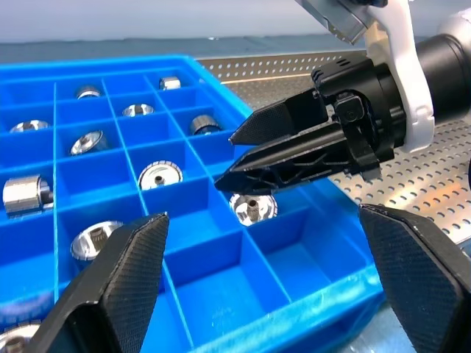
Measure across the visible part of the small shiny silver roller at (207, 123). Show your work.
Physical size: about 2.6 cm
Edge pixels: (190, 125), (217, 123)
Apparent size = sqrt((217 - 190)^2 + (125 - 123)^2) = 27 px
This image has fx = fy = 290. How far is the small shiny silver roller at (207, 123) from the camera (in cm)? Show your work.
Distance = focal length * physical size / apparent size = 290 * 2.6 / 27 = 27.9 cm
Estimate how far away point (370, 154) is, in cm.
13.4
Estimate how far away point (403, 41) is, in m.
0.129
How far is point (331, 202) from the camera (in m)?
0.175
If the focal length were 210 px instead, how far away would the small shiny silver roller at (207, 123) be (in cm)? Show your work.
Distance = focal length * physical size / apparent size = 210 * 2.6 / 27 = 20.2 cm
